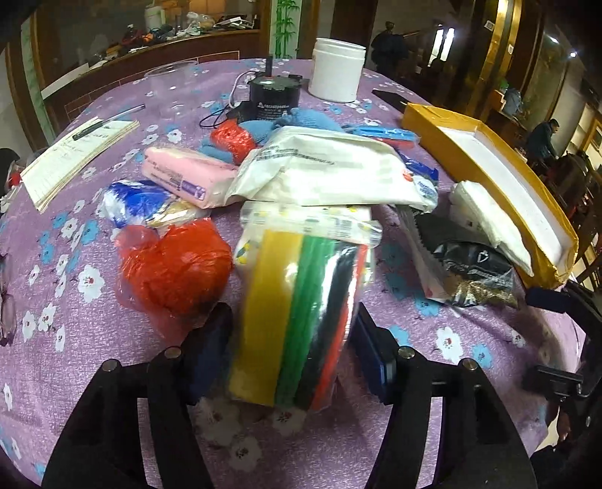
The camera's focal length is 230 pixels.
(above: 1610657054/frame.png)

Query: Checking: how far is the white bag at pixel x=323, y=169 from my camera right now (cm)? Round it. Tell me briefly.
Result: Depth: 13 cm.
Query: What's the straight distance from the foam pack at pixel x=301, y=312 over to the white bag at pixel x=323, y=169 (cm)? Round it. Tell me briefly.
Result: roughly 8 cm
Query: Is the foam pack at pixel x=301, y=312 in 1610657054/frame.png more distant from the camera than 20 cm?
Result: No.
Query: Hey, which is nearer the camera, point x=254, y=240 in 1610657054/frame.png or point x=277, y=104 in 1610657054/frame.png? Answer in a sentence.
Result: The closer one is point x=254, y=240 in 1610657054/frame.png.
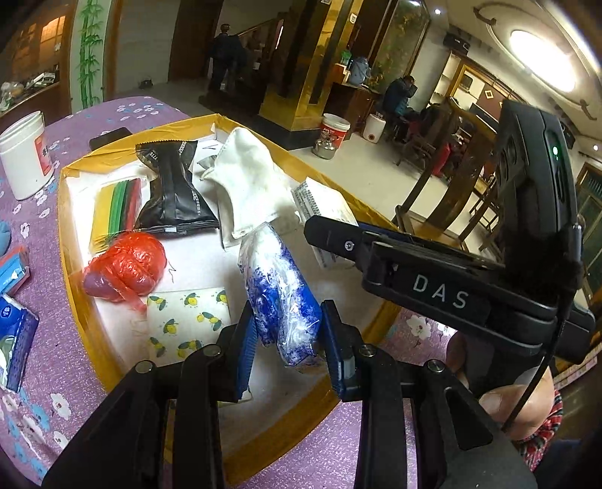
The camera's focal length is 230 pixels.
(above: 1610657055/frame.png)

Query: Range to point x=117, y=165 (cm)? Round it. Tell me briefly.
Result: About 22 cm.
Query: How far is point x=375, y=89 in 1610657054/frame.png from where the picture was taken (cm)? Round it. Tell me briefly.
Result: Somewhere near 42 cm.
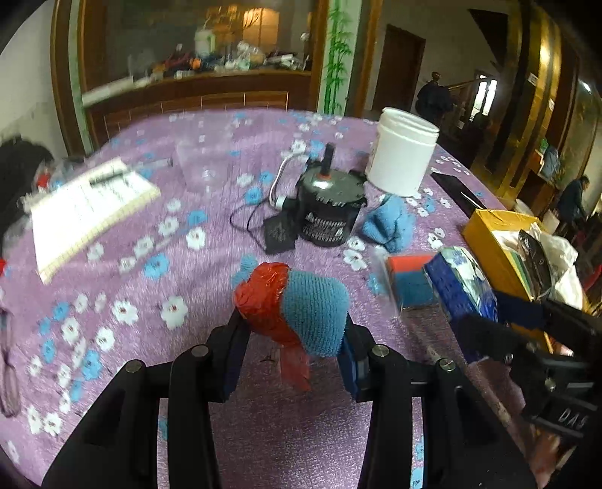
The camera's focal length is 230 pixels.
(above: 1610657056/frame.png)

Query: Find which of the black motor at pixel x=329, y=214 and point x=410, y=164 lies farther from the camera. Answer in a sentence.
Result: Point x=410, y=164 lies farther out.
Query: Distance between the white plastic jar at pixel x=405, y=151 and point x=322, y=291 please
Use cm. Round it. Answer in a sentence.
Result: It's about 24 cm.
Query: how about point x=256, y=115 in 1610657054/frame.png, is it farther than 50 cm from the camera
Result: No.
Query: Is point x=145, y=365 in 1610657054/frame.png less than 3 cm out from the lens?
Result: No.
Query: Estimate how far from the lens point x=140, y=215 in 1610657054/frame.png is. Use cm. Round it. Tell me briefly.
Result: Estimated at 12 cm.
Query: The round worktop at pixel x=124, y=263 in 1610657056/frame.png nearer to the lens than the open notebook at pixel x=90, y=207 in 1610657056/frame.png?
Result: Yes.
